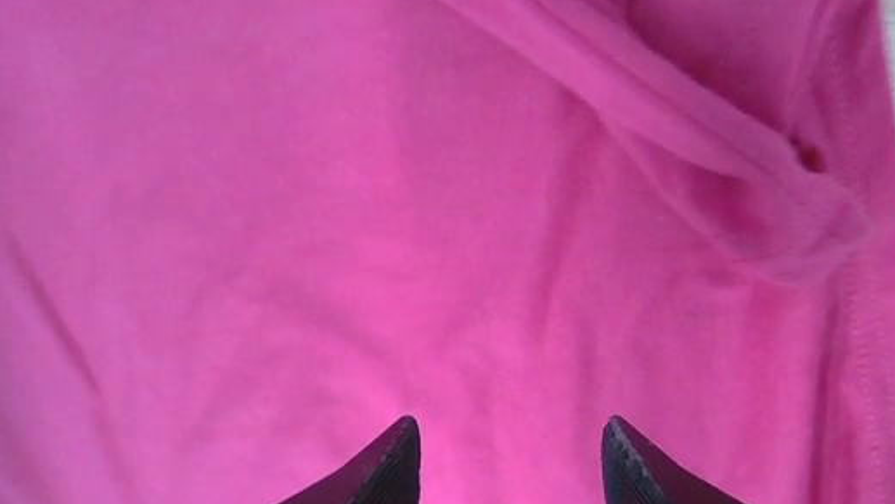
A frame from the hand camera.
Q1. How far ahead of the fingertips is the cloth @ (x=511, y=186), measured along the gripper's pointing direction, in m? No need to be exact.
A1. About 0.10 m.

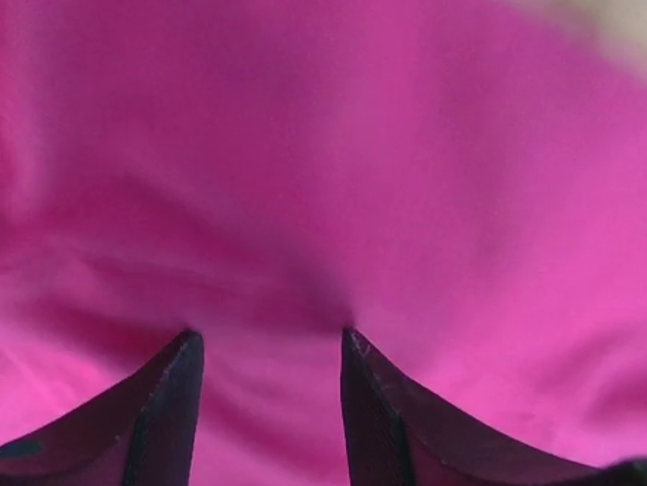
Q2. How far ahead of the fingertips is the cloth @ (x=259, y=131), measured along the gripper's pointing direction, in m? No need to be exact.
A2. About 0.02 m.

